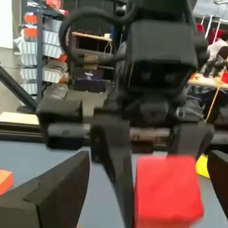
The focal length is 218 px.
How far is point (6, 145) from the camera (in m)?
0.533
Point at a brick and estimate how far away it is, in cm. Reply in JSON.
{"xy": [168, 193], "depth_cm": 10.0}
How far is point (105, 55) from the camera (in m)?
3.891
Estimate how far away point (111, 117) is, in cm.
16.4
